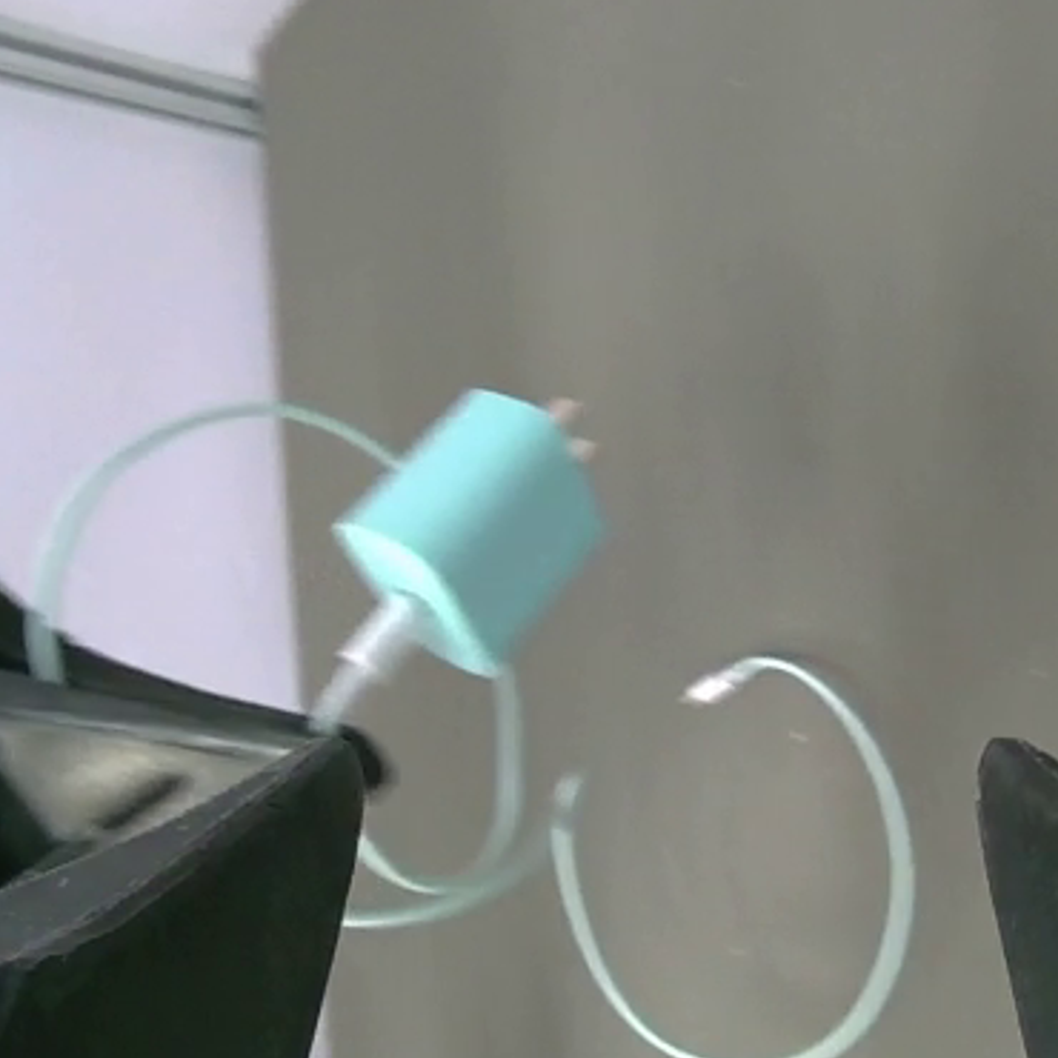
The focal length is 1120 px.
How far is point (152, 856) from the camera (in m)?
0.100
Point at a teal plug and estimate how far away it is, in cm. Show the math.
Position in the image: (473, 536)
Edge pixels: (392, 624), (574, 442)
Size in pixels = √((574 − 392)² + (624 − 442)²) = 257 px
True size ≈ 5.1 cm
Depth = focal length × true size / size in pixels = 1120 × 5.1 / 257 = 22.2 cm
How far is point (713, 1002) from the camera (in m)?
0.440
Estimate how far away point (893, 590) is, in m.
0.367
